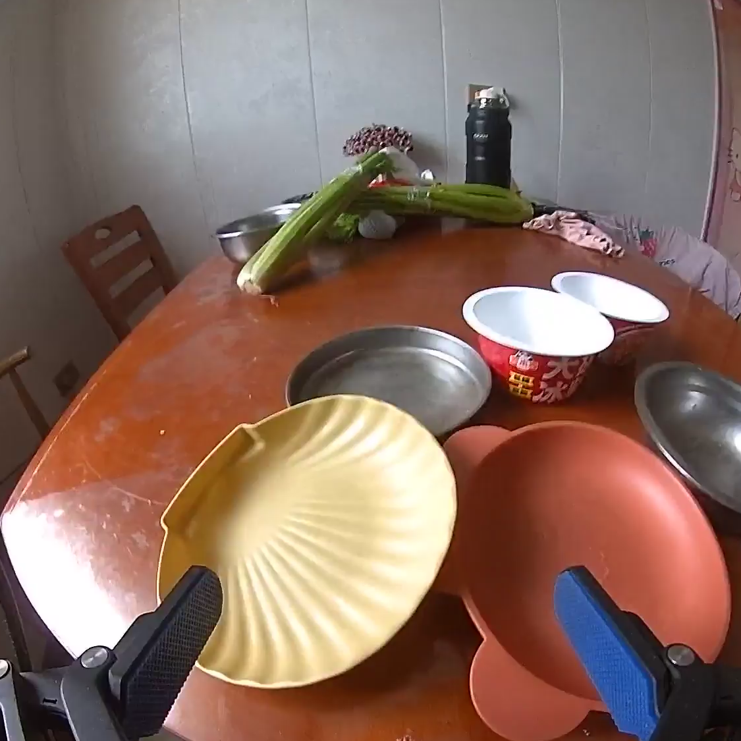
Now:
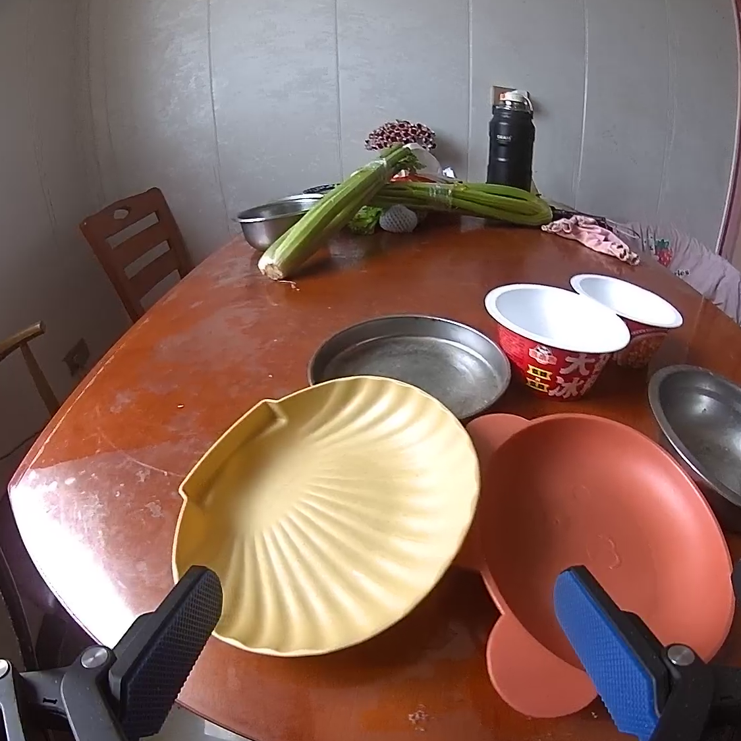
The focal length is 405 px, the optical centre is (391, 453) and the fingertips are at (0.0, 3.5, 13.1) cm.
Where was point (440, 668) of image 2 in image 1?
[427, 691]
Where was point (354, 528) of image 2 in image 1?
[333, 554]
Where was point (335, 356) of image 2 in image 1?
[315, 372]
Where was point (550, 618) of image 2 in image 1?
[537, 635]
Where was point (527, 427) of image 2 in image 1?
[509, 439]
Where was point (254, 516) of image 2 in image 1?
[236, 545]
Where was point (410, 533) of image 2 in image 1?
[389, 557]
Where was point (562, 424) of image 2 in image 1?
[545, 433]
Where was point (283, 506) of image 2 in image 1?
[264, 533]
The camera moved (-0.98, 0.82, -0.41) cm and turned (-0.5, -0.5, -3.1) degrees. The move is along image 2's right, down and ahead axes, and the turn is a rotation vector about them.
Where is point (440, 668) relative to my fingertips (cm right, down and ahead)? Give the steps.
Same point in image 1: (427, 691)
Lens distortion: too large to triangulate
Depth ≈ 15.0 cm
Right of the camera ≈ 2.0 cm
Down from the camera ≈ 8.9 cm
From the fingertips = (right, down, depth) - fingertips = (2.0, 8.9, 15.0) - (0.0, 3.5, 13.1) = (2.0, 5.4, 1.9) cm
Would the fingertips close on that exact spot? no
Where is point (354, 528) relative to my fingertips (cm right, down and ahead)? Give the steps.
Same point in image 1: (333, 554)
Lens distortion: small
Without the rotation = (333, 554) rotated by (0.5, 0.5, 3.1) degrees = (331, 547)
Disparity in x = 331 - 354 = -23 px
Pixels from centre = 331 - 391 = -60 px
Depth = (focal length · move right - pixels from centre · move ahead) / disparity = (405 · (-0.98) - (-60) · (-0.41)) / (-23) = (-396.9 - 24.6) / (-23) = -421.5 / (-23) = 18.3 cm
Right of the camera = (x - centre x) · depth / focal length = (354 - 391) · 18.3 / 405 = -1.7 cm
Down from the camera = (y - centre y) · depth / focal length = (528 - 453) · 18.3 / 405 = 3.4 cm
From the fingertips = (right, down, depth) - fingertips = (-1.7, 3.4, 18.3) - (0.0, 3.5, 13.1) = (-1.7, -0.1, 5.2) cm
Would the fingertips close on that exact spot? no
